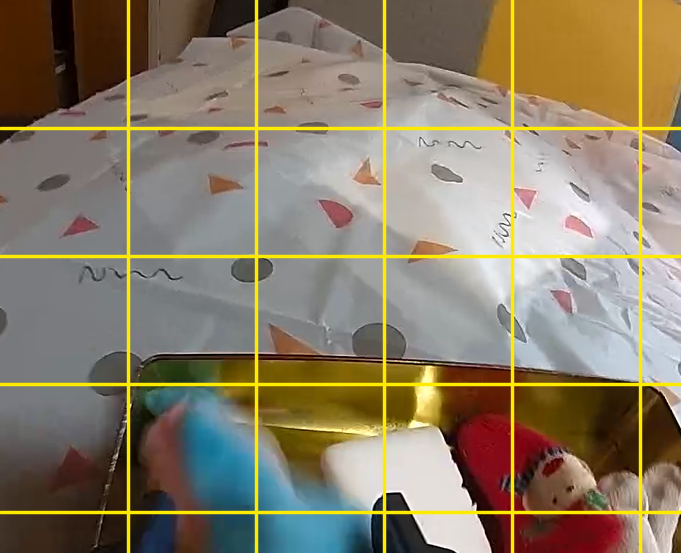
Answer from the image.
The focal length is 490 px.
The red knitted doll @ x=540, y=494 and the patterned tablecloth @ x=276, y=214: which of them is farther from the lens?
The patterned tablecloth.
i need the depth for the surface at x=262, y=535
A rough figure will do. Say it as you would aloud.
Ninety-two millimetres.
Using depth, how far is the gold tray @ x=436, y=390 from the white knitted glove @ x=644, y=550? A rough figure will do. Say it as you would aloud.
One hundred twenty-nine millimetres.
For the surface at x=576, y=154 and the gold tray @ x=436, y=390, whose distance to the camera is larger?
The surface at x=576, y=154.
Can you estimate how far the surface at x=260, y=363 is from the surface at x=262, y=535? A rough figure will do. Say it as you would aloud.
One hundred seventeen millimetres.
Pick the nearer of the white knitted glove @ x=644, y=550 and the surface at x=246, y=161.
The white knitted glove @ x=644, y=550.
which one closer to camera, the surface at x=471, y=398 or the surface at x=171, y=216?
The surface at x=471, y=398.
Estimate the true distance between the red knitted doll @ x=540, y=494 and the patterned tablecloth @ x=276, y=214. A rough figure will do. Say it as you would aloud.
Two hundred sixty-six millimetres.
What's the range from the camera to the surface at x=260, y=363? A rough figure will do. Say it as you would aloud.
Two hundred six millimetres.
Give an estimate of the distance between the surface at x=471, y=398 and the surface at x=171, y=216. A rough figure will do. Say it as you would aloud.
Two hundred forty-five millimetres.
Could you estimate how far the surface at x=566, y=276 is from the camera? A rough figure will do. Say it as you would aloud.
Three hundred ninety-seven millimetres.
